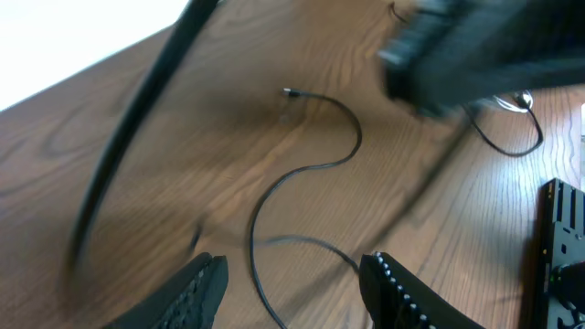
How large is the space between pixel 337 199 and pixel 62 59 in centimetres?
45.9

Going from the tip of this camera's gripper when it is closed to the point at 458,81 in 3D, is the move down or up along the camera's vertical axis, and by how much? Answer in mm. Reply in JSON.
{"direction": "up", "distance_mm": 53}

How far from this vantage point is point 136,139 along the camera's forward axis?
424mm

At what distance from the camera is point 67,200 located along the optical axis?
0.358 meters

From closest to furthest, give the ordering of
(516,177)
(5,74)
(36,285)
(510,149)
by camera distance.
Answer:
(36,285) < (5,74) < (516,177) < (510,149)

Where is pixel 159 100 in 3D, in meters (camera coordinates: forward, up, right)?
(0.472, 0.103, -0.216)

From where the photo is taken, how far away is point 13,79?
0.401 m

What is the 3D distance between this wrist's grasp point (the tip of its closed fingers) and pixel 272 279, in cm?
27.4

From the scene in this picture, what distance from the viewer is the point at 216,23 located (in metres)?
0.613

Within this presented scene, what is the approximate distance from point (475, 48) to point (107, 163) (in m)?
0.441

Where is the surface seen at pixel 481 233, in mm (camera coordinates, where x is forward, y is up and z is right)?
(435, -101, 275)

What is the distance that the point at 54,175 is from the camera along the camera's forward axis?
0.373 meters

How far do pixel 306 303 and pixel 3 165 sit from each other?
411 mm

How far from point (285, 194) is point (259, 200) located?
38 mm

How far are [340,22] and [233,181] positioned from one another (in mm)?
498

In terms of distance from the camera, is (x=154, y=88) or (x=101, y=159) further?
(x=154, y=88)

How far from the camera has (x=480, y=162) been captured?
51.8 cm

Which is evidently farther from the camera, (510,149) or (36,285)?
(510,149)

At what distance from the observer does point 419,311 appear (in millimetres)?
63

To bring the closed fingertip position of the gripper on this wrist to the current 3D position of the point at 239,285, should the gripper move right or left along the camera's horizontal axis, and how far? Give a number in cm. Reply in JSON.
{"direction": "left", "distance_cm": 6.2}

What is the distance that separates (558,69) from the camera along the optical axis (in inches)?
2.84

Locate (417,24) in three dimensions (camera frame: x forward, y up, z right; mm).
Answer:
(68, 32, 28)

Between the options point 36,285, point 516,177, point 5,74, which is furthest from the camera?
point 516,177

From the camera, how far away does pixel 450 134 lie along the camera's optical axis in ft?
1.786

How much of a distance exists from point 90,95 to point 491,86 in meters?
0.533

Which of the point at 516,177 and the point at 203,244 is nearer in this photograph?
the point at 203,244

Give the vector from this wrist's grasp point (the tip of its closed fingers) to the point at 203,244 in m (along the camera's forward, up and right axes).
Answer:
(0.262, -0.062, -0.109)
